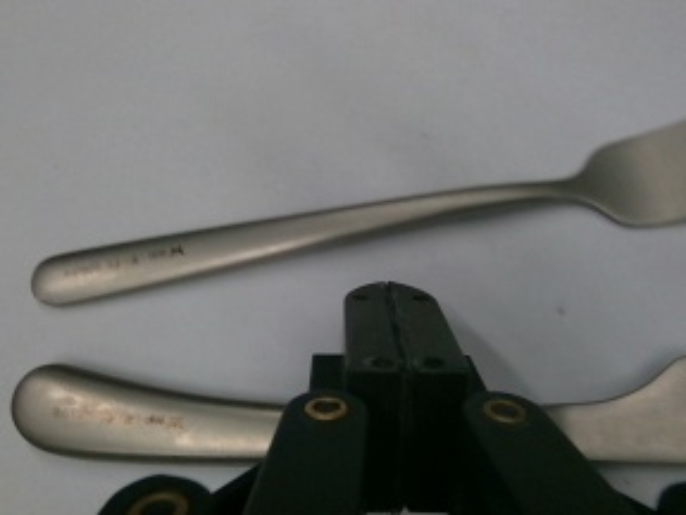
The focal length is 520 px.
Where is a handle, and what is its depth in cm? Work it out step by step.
Pixel: (82, 275)
Opposite edges: (34, 286), (498, 185)
Span in pixels = √((498 - 34)² + (286 - 185)²) = 475 px
Physical span ≈ 11.4 cm
Distance = focal length × physical span / span in pixels = 520 × 11.4 / 475 = 12.5 cm
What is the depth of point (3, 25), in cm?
15.5
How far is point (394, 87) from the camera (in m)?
0.133
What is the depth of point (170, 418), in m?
0.112
